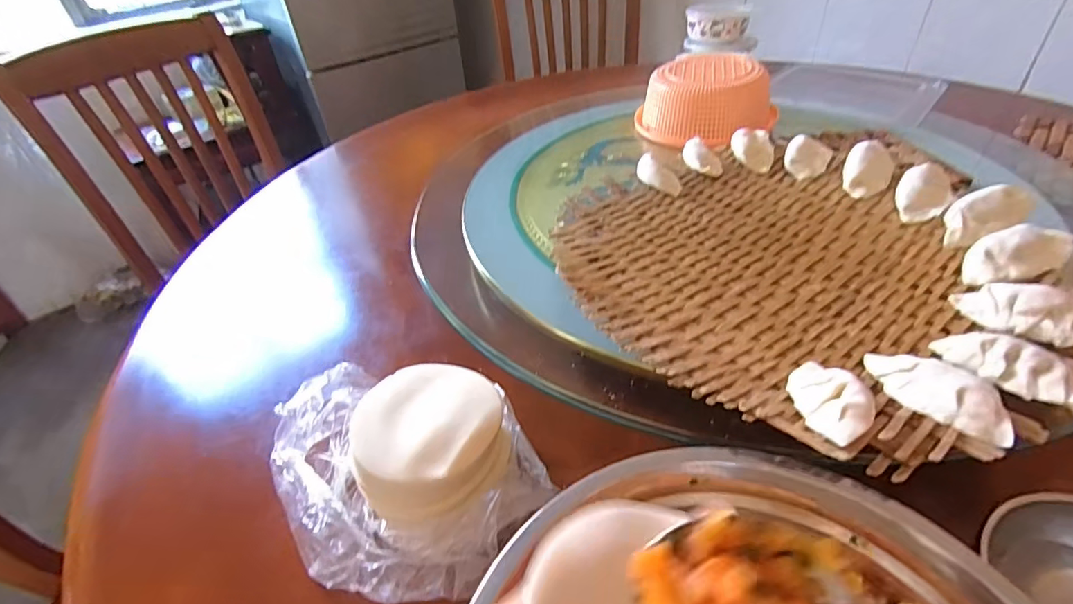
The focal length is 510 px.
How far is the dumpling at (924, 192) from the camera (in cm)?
45.2
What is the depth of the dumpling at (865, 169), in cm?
49.1
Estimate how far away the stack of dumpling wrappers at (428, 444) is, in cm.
32.1
